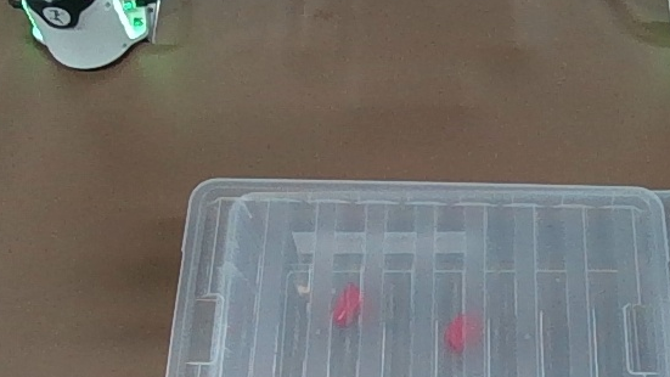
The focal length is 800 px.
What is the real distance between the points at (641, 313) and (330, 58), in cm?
66.7
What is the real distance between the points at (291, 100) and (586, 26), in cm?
50.0
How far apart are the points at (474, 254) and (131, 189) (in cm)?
57.8
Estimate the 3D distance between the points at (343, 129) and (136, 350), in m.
0.458
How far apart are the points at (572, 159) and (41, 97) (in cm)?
84.9
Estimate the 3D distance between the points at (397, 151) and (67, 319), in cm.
54.6
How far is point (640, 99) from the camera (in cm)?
126.5
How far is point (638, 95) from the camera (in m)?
1.269
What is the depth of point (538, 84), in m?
1.284
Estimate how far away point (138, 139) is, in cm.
125.7
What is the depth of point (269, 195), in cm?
100.1
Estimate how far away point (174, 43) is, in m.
1.324
